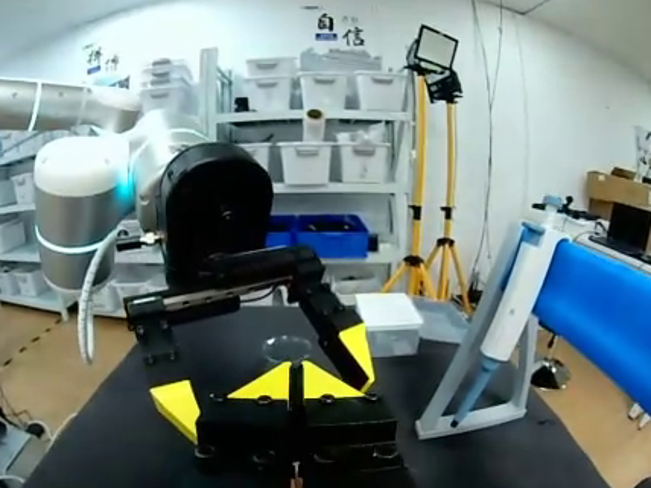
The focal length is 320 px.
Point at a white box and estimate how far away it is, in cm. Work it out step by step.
Location: (303, 158)
Endpoints: (283, 164), (329, 164)
Apparent size = 329 - 283 = 46 px
Real size: about 24.4 cm
Depth = focal length * real size / apparent size = 320 * 24.4 / 46 = 169.7 cm
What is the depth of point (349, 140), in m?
1.675
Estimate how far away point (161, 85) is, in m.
1.687
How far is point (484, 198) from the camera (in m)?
2.222
